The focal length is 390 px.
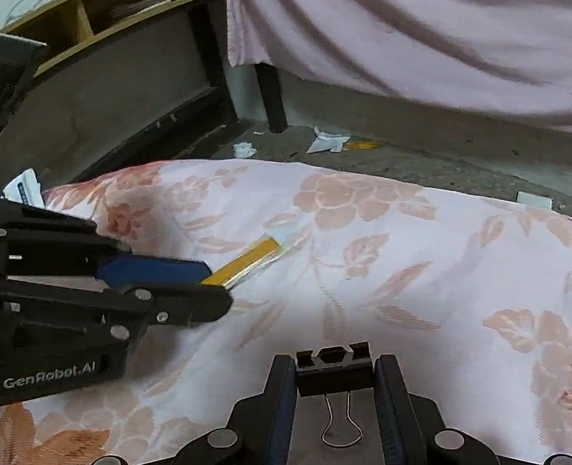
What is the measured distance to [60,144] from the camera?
3.552 feet

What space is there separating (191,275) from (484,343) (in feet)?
0.434

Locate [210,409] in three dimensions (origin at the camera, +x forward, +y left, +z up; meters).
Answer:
(0.132, 0.030, -0.066)

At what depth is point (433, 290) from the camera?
13.9 cm

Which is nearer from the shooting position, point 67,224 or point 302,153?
point 67,224

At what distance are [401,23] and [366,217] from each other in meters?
0.775

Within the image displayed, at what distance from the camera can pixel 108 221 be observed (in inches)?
9.79

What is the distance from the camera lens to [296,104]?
50.65 inches

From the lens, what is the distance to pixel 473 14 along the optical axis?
0.645 m

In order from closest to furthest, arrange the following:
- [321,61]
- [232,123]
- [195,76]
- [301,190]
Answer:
[301,190]
[321,61]
[195,76]
[232,123]

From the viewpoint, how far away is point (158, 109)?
1328mm

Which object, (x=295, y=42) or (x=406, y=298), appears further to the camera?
(x=295, y=42)

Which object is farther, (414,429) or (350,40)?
(350,40)

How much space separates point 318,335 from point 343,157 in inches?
40.92

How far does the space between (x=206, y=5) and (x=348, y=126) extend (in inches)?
28.35

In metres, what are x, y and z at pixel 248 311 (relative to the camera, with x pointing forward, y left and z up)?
(0.166, 0.017, -0.034)

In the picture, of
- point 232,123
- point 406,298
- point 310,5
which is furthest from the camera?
point 232,123

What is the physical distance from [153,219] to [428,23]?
76.1cm

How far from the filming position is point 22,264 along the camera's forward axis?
0.469ft

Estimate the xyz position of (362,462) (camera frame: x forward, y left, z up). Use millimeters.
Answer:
(98, -22, -69)

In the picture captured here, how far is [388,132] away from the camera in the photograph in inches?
43.73

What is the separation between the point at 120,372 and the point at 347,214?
0.123 m

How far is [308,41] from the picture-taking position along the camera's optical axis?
36.73 inches
